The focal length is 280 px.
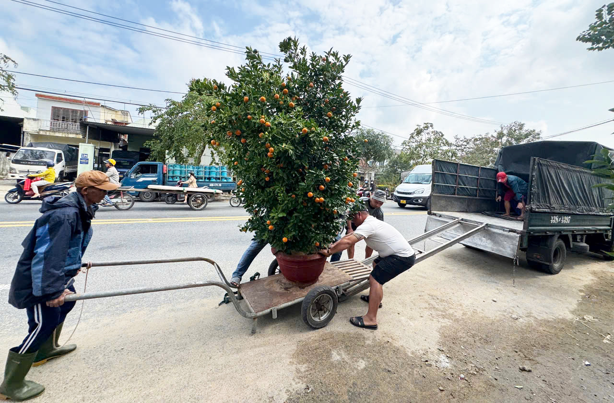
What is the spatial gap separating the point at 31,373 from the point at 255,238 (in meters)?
2.14

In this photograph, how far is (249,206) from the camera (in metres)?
3.19

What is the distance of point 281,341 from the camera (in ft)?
9.16

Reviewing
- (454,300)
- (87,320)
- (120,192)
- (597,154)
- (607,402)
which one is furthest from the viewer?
(120,192)

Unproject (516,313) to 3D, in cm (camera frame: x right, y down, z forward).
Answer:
(278, 148, 371)

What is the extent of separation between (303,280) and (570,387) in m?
2.56

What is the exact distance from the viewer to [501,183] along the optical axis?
23.8ft

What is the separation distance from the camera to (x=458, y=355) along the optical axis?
109 inches

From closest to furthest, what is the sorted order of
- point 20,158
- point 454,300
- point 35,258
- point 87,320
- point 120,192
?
1. point 35,258
2. point 87,320
3. point 454,300
4. point 120,192
5. point 20,158

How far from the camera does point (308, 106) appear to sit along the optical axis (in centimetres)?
322

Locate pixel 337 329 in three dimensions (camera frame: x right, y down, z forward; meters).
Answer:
(0.34, 1.40, 3.07)

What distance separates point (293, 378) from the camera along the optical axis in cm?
230

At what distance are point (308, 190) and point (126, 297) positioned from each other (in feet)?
9.28

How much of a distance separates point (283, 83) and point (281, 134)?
69 cm

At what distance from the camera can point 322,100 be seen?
3201 mm

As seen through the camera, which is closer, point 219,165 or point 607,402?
point 607,402

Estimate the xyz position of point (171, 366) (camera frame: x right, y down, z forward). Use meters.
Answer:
(-1.15, 1.41, 2.39)

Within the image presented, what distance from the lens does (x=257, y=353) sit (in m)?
2.60

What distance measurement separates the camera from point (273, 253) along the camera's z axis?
3164mm

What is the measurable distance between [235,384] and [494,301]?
3.77m

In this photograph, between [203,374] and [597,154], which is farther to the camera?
[597,154]

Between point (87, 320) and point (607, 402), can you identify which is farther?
point (87, 320)

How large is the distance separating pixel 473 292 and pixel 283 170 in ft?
12.0
